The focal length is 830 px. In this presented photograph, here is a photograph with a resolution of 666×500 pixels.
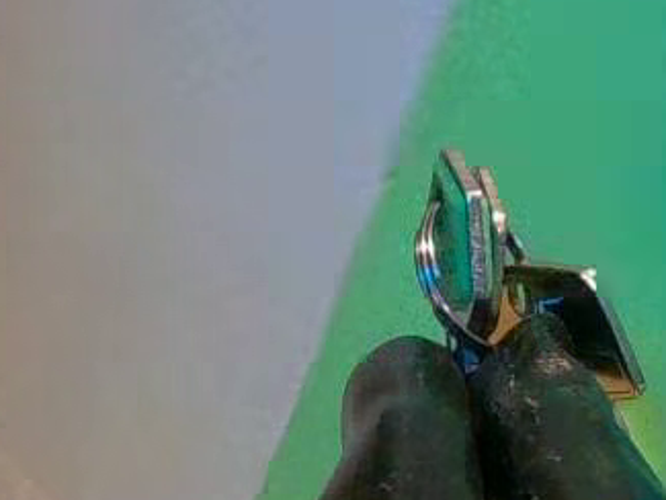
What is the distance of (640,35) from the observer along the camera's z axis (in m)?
0.132

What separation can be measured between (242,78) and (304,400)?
0.081 meters

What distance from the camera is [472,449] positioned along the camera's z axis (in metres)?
0.074

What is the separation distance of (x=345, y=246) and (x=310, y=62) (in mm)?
43

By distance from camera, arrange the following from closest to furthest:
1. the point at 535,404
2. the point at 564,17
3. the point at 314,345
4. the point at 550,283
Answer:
the point at 535,404
the point at 550,283
the point at 564,17
the point at 314,345

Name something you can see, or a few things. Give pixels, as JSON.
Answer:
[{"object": "ring", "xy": [466, 259]}]

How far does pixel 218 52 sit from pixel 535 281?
0.138 metres

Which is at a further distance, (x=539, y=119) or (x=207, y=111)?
(x=207, y=111)

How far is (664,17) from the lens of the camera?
129 millimetres

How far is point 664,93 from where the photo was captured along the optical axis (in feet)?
0.416

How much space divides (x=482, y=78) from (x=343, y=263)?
51 mm

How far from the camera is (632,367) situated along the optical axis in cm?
10.9

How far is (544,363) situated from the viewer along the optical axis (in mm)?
85

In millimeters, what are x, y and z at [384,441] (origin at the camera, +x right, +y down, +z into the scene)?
(4, 17, 72)

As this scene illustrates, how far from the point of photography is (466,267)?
0.097m

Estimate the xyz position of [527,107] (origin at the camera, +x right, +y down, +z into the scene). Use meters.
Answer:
(0.035, -0.025, 0.148)

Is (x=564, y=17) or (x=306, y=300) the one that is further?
(x=306, y=300)

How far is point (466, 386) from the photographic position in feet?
0.292
